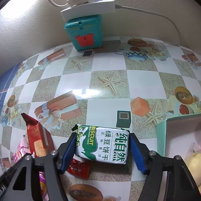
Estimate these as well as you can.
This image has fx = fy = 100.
Q1. Find the distance between the green-and-white plastic biscuit packet seen at (103, 146) and the camera. [millimeters] Roughly is fine.
A1. 93 mm.

Q2. Range to the small red sweet wrapper seen at (79, 169)? [millimeters] Roughly is fine.
A2. 95 mm.

Q3. Check which of the pale green open cardboard box seen at (160, 136) and pixel (145, 103) is farther from the camera.
A3. Pixel (145, 103).

Q4. What's the as-the-crow-flies distance from pixel (161, 68) to the green-and-white plastic biscuit packet seen at (103, 146)? [millimeters] Roughly is fine.
A4. 183 mm.

Q5. How far is pixel (69, 65) from where the picture was taken? [millimeters] Roughly is fine.
A5. 193 mm.

